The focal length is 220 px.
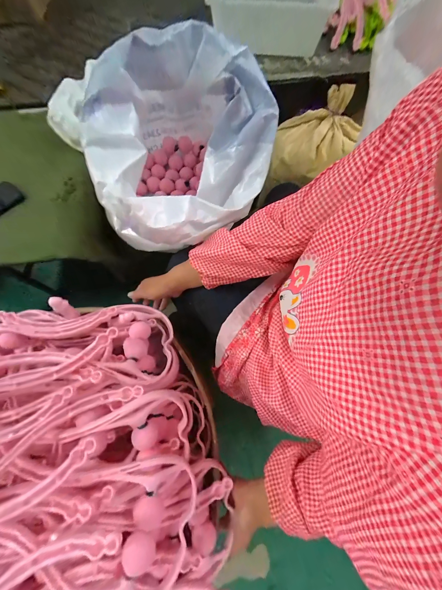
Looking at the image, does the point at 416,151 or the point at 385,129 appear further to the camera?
the point at 385,129

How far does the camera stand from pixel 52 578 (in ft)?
0.86

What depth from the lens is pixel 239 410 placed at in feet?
2.53

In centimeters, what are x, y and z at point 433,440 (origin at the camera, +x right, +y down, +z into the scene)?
(11.9, 8.2, 12.2)

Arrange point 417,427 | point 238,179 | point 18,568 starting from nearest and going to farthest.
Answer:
point 417,427
point 18,568
point 238,179

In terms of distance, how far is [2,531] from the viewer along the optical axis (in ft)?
0.90

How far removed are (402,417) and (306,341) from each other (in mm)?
112

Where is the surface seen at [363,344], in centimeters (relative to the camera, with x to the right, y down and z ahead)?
(11.0, 3.8, 16.8)

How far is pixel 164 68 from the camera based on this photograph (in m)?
0.36

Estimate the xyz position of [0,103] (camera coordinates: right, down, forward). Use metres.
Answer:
(-0.678, -0.589, 0.669)

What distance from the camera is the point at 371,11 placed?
68.2 cm

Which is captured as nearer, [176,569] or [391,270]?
[391,270]

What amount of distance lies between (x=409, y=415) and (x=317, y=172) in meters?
0.77

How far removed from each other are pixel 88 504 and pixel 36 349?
0.31m

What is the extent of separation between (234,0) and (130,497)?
1.24 meters

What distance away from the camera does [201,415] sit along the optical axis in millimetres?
470

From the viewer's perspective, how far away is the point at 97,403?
342 mm

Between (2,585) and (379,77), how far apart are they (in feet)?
2.73

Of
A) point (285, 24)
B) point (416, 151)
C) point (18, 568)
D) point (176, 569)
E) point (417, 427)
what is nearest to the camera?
point (417, 427)

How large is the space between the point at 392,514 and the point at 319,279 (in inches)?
7.73

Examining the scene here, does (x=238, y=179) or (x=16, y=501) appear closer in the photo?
(x=16, y=501)

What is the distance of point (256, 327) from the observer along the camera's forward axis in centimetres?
44.0

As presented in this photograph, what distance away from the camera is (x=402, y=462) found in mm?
139
